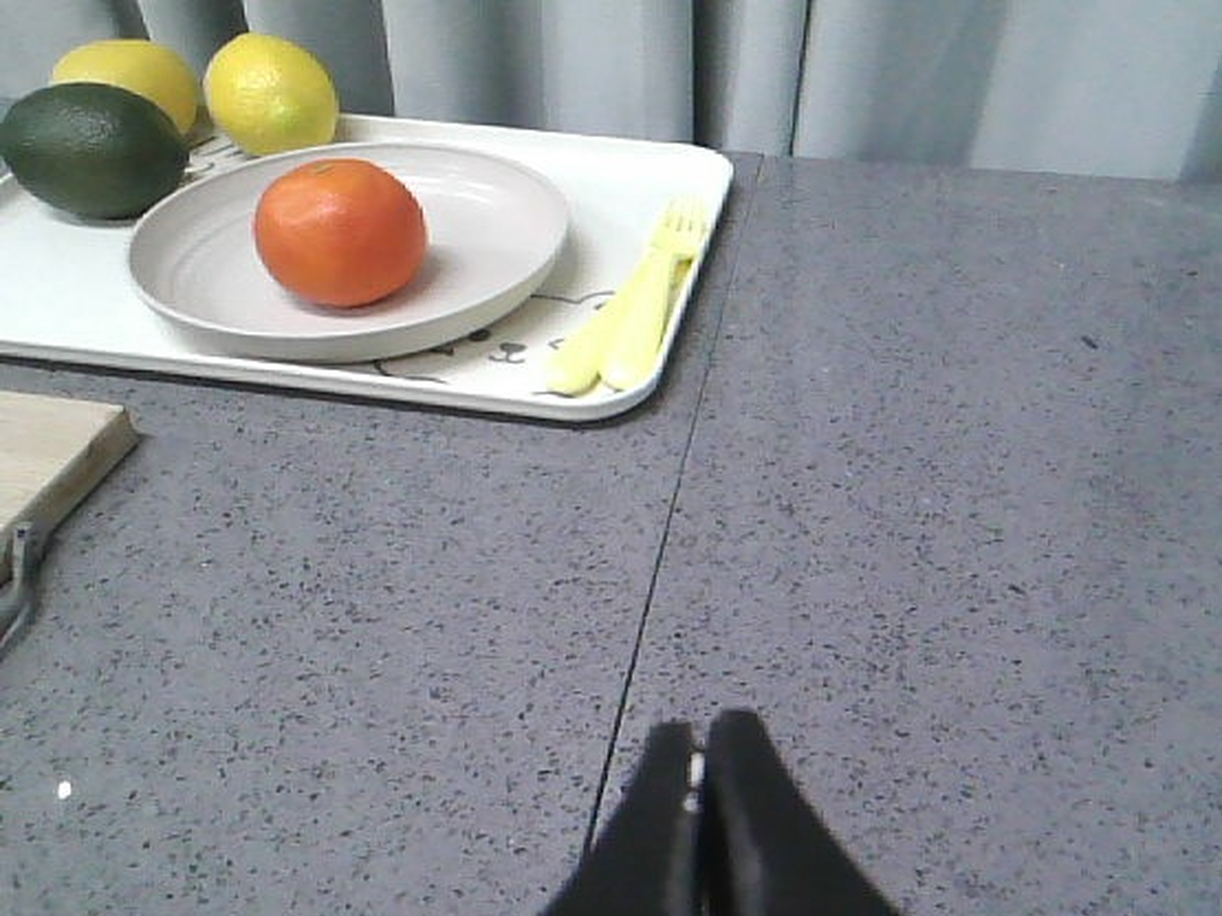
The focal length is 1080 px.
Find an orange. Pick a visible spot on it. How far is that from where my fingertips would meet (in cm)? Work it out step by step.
Where the fingertips would meet: pixel (725, 800), depth ≈ 11.7 cm
Orange: pixel (340, 225), depth ≈ 46.1 cm
Ahead = object depth - fingertip depth = 46.1 - 11.7 = 34.4 cm
Right of the fingertips ≈ -15.4 cm
Down from the fingertips ≈ -14.9 cm
Straight-line distance = sqrt(ahead^2 + right^2 + down^2) = sqrt(34.4^2 + (-15.4)^2 + (-14.9)^2) = 40.5 cm
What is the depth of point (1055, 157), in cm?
65.9
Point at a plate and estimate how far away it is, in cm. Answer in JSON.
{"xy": [496, 219], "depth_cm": 57.5}
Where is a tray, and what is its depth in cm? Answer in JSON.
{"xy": [60, 265], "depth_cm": 53.4}
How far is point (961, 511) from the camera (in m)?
0.404
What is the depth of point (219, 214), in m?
0.547
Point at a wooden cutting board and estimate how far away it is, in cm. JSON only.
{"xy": [60, 445], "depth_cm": 39.9}
